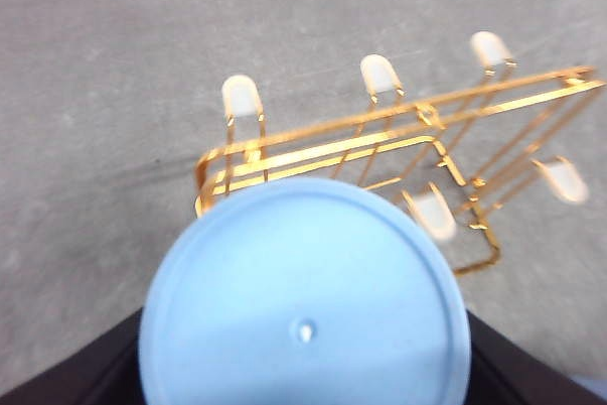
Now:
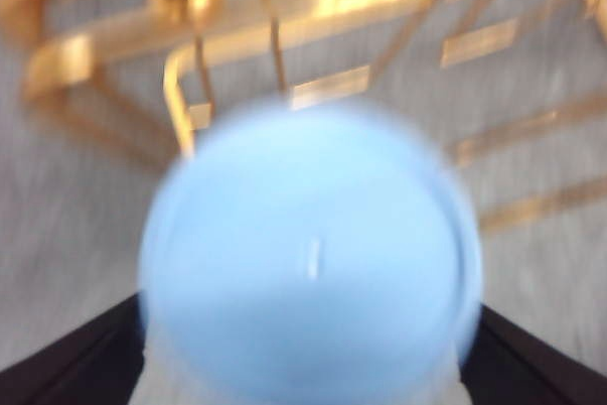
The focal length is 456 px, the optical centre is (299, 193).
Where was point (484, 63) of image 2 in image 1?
[386, 199]
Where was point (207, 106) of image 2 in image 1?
hidden
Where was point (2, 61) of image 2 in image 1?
[95, 197]
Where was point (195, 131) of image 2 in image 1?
hidden
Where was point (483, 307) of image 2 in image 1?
on the gripper
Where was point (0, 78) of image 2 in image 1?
[93, 206]
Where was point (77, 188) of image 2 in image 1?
[136, 273]
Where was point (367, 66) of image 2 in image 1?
hidden
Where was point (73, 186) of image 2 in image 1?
[134, 272]
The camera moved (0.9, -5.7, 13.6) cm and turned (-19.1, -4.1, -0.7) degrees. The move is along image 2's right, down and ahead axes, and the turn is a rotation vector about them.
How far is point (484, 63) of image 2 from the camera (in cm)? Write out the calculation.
Match in image 1: (386, 199)
Lens distortion: small
With the camera's turn undone = (386, 199) rotated by (19.1, 4.1, 0.7) degrees = (427, 42)
Shift in x = 427 − 484 = -57 px
Pixels from centre = 427 − 299 = 128 px
Depth = (focal length × move right − pixels from centre × move ahead) / shift = (456 × 0.9 − 128 × 13.6) / (-57) = (410.4 − 1740.8) / (-57) = -1330.4 / (-57) = 23.3 cm
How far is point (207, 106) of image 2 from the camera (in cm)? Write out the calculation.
Match in image 1: hidden, so can't triangulate
Depth ≈ 22.9 cm
